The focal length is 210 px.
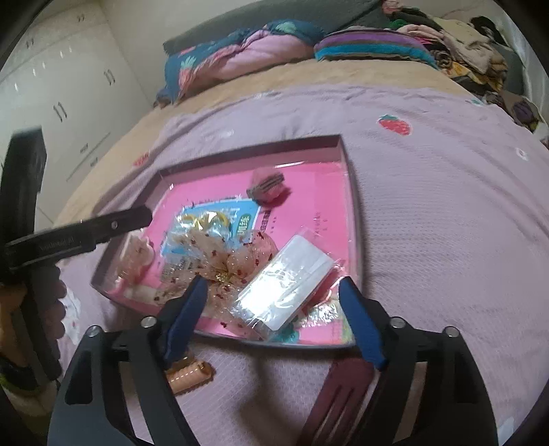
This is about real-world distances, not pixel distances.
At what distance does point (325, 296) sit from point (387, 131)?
264 mm

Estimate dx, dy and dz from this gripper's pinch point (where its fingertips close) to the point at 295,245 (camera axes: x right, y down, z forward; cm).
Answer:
(1.6, -2.1, 3.3)

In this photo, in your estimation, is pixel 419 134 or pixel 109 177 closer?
pixel 419 134

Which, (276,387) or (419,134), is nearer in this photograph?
(276,387)

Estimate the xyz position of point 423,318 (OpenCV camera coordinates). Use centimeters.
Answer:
(11.2, 6.9, 11.5)

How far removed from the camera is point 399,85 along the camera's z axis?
1.305ft

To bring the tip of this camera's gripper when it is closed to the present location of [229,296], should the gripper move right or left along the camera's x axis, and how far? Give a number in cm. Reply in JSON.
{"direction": "left", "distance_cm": 3.4}

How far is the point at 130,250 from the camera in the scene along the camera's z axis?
0.220 meters

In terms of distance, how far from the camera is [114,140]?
1.763 m

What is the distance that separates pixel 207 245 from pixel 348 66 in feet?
2.847

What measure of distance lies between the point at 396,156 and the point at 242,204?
203 millimetres

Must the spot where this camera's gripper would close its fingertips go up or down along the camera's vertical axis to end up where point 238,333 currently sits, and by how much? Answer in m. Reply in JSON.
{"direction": "down", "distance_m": 0.040}

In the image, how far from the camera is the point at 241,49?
0.869 m

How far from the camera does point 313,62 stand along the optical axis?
79.2cm

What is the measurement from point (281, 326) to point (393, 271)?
0.322 feet

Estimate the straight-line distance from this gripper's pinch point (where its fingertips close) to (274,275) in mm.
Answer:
23

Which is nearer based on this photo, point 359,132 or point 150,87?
point 359,132

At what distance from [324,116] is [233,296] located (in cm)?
33.0

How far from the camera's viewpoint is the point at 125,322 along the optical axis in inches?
7.30

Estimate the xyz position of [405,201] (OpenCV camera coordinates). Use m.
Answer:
(0.134, -0.024, 0.183)

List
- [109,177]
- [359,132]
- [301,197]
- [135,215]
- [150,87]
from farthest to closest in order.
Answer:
[150,87] > [109,177] > [359,132] > [301,197] > [135,215]

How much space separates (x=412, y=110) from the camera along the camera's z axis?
0.289 meters

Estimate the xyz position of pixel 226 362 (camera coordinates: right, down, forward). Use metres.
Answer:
(-0.037, 0.110, 0.139)

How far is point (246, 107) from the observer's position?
46.3 cm

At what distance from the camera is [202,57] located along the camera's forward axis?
2.765 feet

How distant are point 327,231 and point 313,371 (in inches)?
4.83

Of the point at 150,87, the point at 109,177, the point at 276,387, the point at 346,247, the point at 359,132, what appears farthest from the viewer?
the point at 150,87
